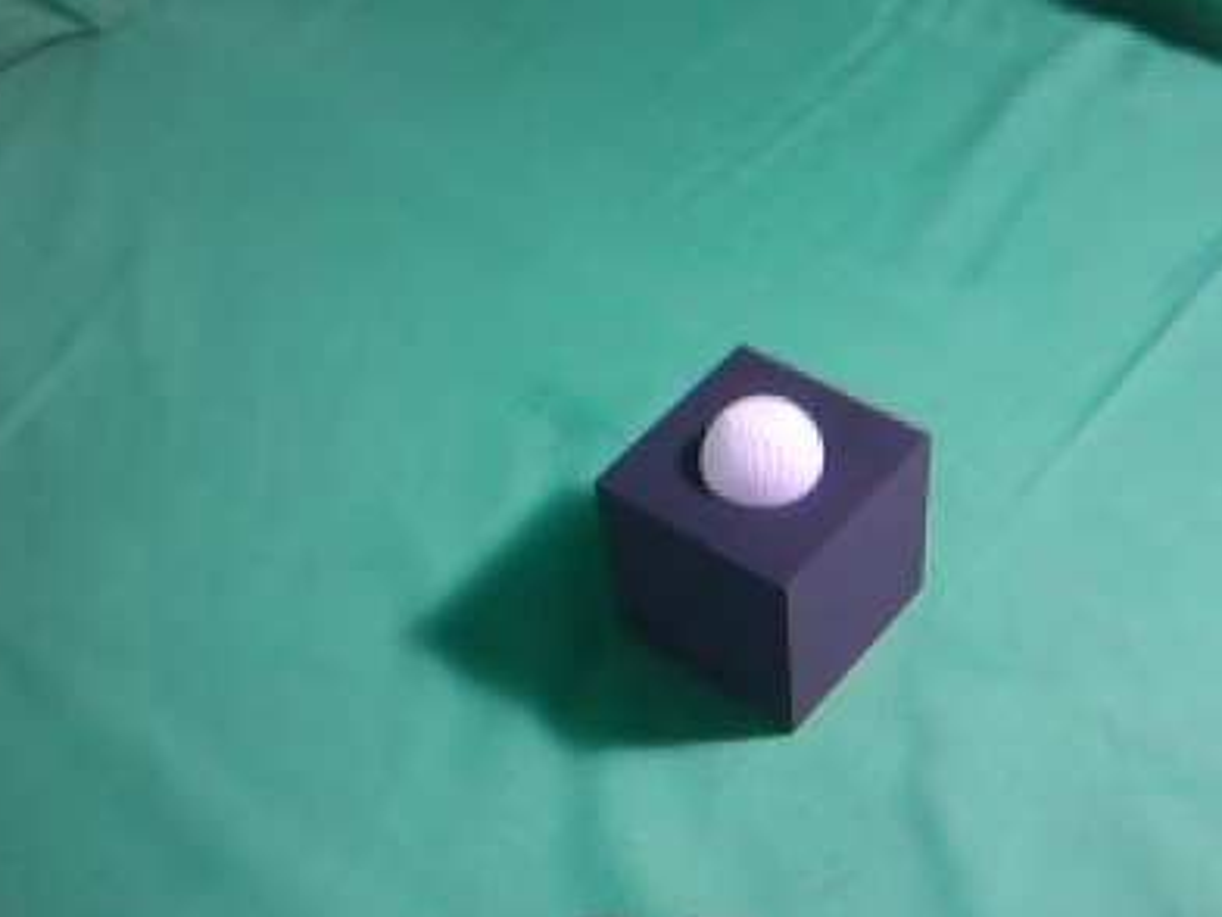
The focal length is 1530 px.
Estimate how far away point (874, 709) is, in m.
0.531
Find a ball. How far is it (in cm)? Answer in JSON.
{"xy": [765, 450], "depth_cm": 49.0}
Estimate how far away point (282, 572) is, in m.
0.608
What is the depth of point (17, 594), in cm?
61.8
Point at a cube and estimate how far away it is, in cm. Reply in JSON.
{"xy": [793, 572], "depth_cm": 47.0}
